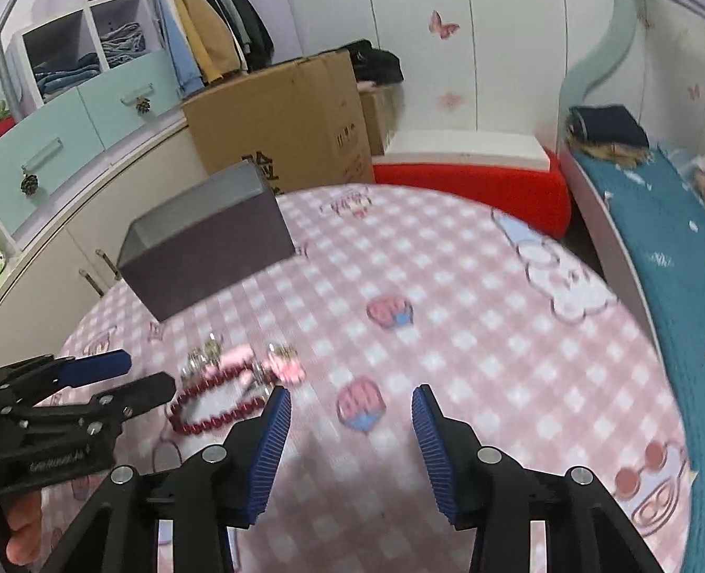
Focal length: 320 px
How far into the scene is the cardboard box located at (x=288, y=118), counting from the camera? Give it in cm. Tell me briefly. Close to 75.1 cm.
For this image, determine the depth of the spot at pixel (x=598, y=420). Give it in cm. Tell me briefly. The spot at pixel (x=598, y=420) sits about 12.7 cm away.
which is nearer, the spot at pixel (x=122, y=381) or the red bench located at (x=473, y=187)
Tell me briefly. That would be the spot at pixel (x=122, y=381).
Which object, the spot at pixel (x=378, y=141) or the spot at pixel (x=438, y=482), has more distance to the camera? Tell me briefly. The spot at pixel (x=378, y=141) sits farther back.
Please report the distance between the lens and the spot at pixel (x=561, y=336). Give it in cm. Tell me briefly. Roughly 17.0 cm from the viewpoint.
